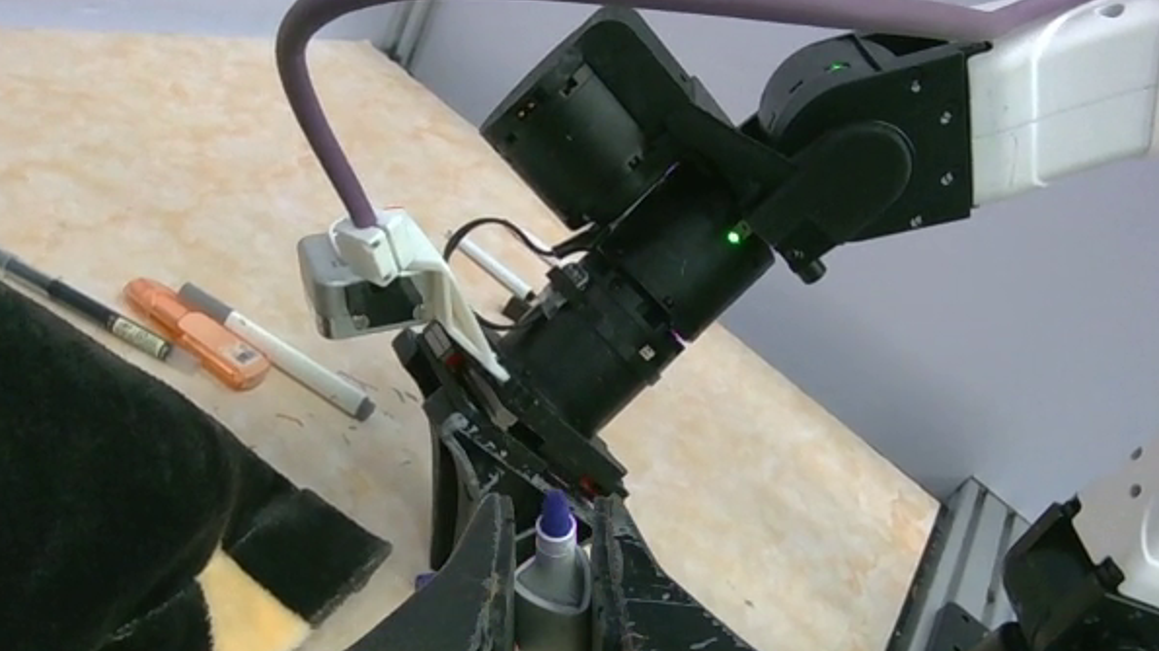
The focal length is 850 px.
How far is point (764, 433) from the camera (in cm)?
64.9
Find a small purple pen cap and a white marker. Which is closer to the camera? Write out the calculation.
Small purple pen cap: pixel (558, 527), depth ≈ 12.3 cm
White marker: pixel (304, 371), depth ≈ 45.1 cm
Compare the depths: 12.3 < 45.1
Closer: small purple pen cap
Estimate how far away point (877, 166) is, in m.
0.277
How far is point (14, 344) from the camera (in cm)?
19.9
